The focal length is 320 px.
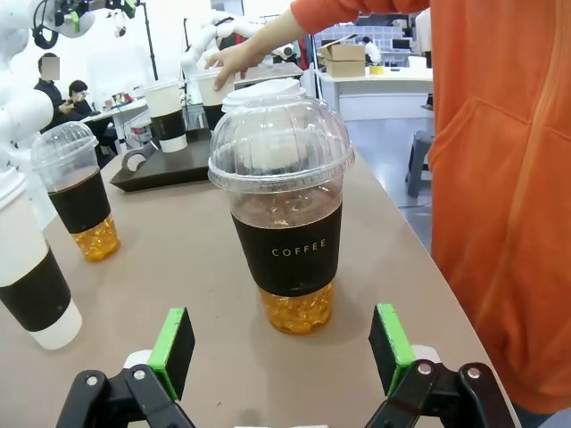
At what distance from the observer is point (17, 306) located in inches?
8.22

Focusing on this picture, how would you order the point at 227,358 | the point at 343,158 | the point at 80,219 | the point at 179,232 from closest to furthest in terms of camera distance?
the point at 343,158
the point at 227,358
the point at 80,219
the point at 179,232

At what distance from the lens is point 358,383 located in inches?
8.23

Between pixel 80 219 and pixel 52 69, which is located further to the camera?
pixel 52 69

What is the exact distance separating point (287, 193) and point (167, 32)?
8.934 feet

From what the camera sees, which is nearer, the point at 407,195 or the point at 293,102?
the point at 293,102

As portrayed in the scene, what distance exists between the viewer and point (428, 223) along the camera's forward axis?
1.886m

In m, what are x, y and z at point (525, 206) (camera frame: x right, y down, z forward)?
(0.204, -0.013, 0.224)

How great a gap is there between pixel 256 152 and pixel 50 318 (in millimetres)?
247

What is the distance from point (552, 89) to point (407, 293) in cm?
22.0

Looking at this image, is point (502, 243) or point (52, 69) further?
point (52, 69)

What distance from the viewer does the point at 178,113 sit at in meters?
0.679

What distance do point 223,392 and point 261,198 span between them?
0.485ft

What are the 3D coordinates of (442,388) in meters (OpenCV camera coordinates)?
(0.050, 0.053, 0.086)

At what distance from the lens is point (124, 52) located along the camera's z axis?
2.109 metres

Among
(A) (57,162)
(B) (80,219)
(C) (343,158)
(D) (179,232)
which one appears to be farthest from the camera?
(D) (179,232)

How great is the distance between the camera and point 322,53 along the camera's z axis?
5.304ft

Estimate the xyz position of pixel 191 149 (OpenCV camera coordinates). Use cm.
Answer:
(-21.8, -16.6, 70.9)

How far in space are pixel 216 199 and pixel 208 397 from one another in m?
0.325

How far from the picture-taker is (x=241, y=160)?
174 mm

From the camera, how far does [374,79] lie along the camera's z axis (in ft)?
5.096

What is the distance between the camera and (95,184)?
0.338m

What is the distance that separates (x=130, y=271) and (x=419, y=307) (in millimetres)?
315
